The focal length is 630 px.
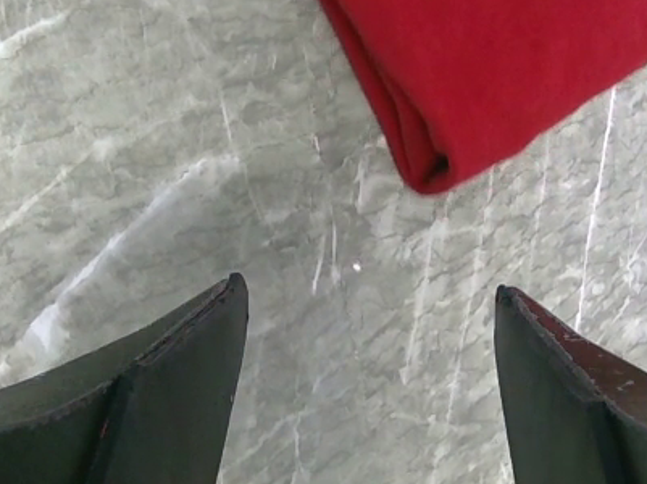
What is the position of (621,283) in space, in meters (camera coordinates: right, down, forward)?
(0.171, 0.024, 0.346)

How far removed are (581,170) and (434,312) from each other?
0.118m

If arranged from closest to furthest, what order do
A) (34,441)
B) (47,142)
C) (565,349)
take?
(34,441)
(565,349)
(47,142)

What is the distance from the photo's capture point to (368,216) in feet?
0.911

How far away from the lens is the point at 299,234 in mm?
265

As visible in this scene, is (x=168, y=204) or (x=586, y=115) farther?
(x=586, y=115)

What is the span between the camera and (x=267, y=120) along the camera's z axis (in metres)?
0.256

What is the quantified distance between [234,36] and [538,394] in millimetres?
193

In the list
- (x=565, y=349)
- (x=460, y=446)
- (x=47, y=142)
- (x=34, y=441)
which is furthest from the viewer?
(x=460, y=446)

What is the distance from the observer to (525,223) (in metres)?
0.314

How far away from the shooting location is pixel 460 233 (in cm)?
29.8

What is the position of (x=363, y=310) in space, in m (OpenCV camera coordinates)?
(0.018, 0.030, 0.280)

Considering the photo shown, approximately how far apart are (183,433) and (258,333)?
5.82 inches

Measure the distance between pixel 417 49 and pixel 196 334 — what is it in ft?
0.592

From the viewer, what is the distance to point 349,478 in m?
0.282

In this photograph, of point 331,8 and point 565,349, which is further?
point 331,8

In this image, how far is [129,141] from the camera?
237 millimetres

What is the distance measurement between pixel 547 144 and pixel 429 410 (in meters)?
0.148

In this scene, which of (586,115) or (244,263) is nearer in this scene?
(244,263)

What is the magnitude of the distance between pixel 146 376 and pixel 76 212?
15.1cm

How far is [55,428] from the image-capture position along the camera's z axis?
7.3cm

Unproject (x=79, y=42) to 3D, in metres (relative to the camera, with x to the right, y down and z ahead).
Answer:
(-0.084, -0.070, 0.228)

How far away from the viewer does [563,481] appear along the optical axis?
9.2cm
